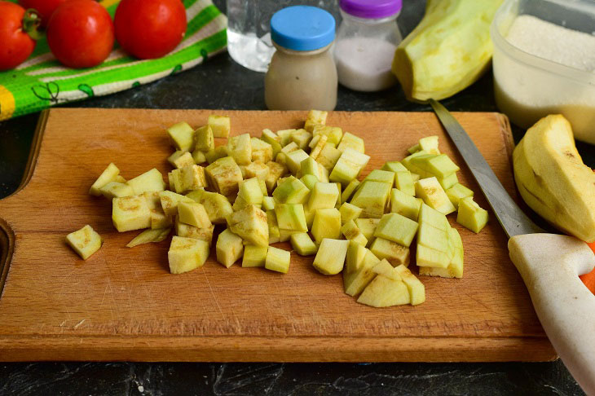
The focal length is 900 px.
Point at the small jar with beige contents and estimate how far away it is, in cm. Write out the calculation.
Location: (301, 60)
Edges: (299, 109), (304, 6)
Size in pixels = sqrt((304 - 299)^2 + (109 - 6)^2) = 103 px
Real size ≈ 7.2 cm
Depth = focal length * real size / size in pixels = 900 * 7.2 / 103 = 62.9 cm
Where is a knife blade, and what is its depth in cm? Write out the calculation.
Location: (487, 178)
Edges: (433, 99), (524, 233)
Size in pixels = sqrt((524 - 433)^2 + (233 - 99)^2) = 162 px
Real size ≈ 10.4 cm
Depth = focal length * real size / size in pixels = 900 * 10.4 / 162 = 57.8 cm
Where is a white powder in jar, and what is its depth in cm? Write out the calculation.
Location: (365, 63)
Edges: (335, 53), (395, 78)
Size in pixels = sqrt((395 - 335)^2 + (78 - 53)^2) = 65 px
Real size ≈ 5.0 cm
Depth = focal length * real size / size in pixels = 900 * 5.0 / 65 = 69.2 cm
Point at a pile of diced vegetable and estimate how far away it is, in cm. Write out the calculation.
Location: (298, 208)
Edges: (93, 188), (484, 224)
Size in pixels = sqrt((484 - 93)^2 + (224 - 188)^2) = 393 px
Real size ≈ 24.0 cm
Depth = focal length * real size / size in pixels = 900 * 24.0 / 393 = 55.0 cm
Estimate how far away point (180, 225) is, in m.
0.541
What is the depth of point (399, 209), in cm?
55.3
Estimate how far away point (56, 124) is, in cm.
61.6
